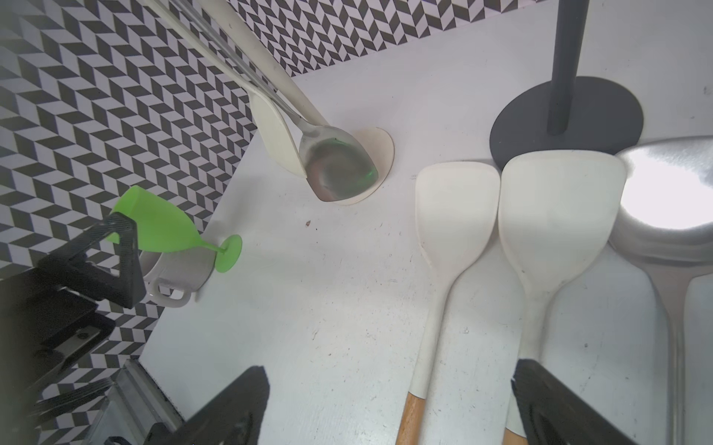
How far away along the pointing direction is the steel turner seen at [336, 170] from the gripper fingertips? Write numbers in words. Twenty-seven centimetres
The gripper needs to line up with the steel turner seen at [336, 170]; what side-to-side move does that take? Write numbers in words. Left by five centimetres
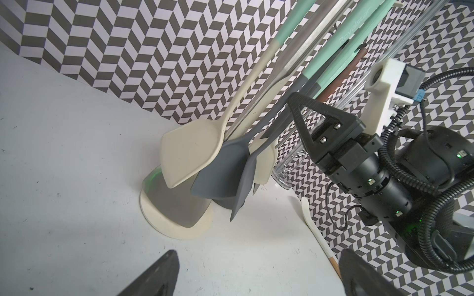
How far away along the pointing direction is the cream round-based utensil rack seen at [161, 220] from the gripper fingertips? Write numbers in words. Fourteen centimetres
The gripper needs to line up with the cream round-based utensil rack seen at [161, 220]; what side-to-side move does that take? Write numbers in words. Left by fifteen centimetres
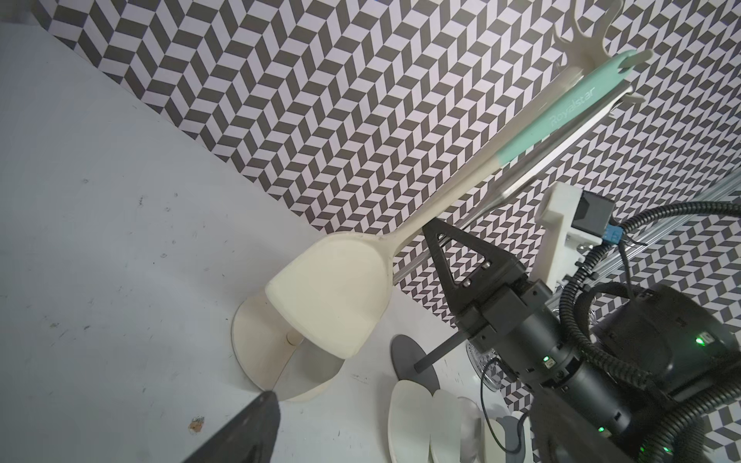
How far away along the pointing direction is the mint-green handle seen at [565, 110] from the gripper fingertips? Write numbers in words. Fourteen centimetres
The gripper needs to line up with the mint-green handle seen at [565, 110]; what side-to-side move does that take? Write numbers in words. Right by twelve centimetres
